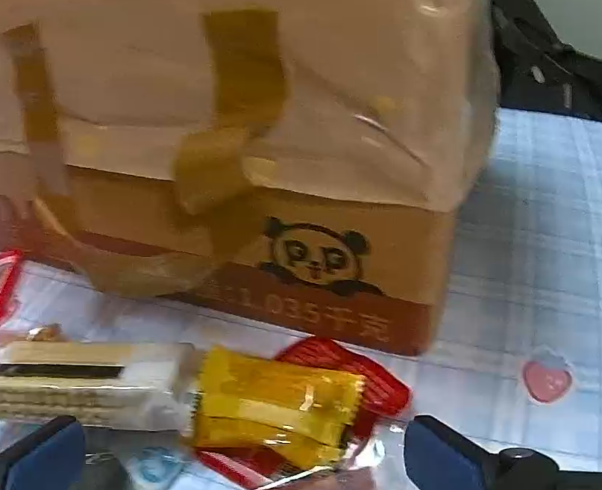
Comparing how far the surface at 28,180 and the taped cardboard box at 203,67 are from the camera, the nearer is the taped cardboard box at 203,67.
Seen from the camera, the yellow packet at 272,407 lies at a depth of 21.0 centimetres.
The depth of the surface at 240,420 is 20.9 centimetres.
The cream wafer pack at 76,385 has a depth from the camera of 20.1 centimetres.
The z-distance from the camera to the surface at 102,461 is 19.3 centimetres.
